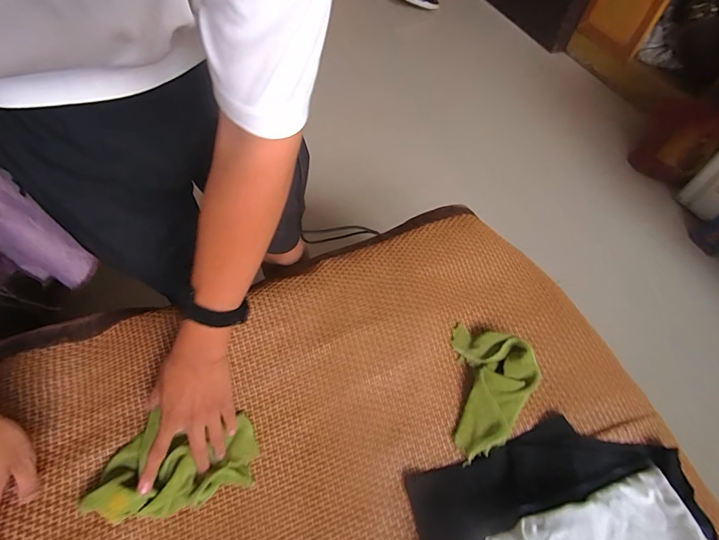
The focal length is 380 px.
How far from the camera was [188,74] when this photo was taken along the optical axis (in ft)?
1.308

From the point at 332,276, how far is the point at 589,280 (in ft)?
5.393

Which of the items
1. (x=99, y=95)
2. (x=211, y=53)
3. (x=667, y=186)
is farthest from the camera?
(x=667, y=186)

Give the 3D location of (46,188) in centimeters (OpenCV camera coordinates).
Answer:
(-32.8, -8.6, 40.0)

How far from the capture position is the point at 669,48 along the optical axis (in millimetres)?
1636

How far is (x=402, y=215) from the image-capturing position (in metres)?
2.599

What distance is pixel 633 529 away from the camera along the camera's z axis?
0.450m

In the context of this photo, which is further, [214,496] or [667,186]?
[667,186]

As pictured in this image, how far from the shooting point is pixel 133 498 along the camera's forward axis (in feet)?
1.450

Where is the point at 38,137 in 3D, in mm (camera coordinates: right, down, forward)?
(-315, -130, 375)

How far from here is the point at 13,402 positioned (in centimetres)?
49.3

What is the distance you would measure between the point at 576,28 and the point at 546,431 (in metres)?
2.228

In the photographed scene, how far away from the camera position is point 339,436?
50.7 cm

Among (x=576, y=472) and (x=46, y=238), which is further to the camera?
(x=46, y=238)

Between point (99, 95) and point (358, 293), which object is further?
point (358, 293)

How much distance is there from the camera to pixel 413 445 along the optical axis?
511 mm

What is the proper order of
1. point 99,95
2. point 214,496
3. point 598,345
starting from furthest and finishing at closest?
point 598,345 → point 214,496 → point 99,95

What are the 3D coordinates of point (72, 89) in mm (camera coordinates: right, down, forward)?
(-279, -176, 370)

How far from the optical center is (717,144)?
1.354 meters

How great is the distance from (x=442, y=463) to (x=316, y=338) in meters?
0.240

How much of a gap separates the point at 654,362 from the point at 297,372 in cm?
160.7

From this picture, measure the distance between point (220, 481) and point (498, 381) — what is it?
39.2 cm

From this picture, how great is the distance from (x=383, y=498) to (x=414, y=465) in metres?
0.057
